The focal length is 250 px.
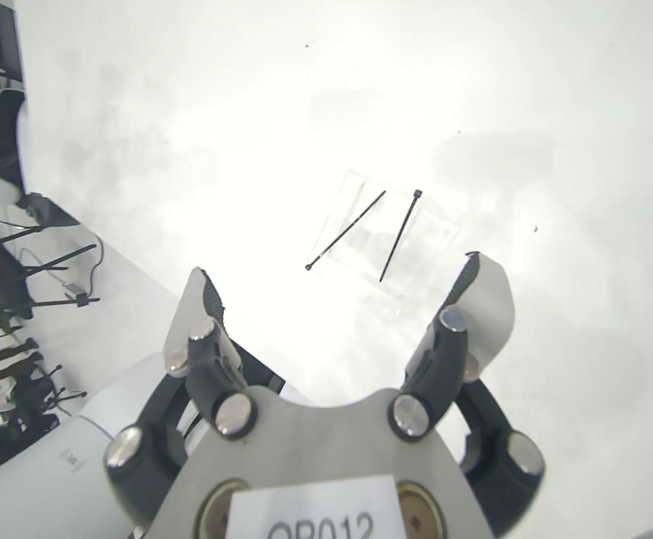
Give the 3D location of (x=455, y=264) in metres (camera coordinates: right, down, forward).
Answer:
(0.107, 0.006, 0.195)

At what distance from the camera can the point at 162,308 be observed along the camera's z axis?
167.0cm

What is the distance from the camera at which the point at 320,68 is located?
0.205m

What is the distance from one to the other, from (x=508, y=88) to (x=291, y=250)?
22.2 centimetres

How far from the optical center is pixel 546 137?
0.510 feet

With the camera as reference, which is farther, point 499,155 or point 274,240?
point 274,240

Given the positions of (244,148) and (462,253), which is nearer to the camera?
(462,253)

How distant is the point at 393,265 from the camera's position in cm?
21.7

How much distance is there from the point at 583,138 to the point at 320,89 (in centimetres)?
19.8

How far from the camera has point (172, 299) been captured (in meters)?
1.589

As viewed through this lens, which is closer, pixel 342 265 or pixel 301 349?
pixel 342 265

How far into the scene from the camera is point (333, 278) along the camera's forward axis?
0.246 metres

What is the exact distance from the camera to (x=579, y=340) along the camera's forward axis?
170mm

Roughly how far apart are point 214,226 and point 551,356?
36.6 cm

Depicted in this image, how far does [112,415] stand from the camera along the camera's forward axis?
1.236ft

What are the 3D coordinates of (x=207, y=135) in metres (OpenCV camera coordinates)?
(-0.147, -0.147, 0.273)

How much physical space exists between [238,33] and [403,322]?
33.1 centimetres
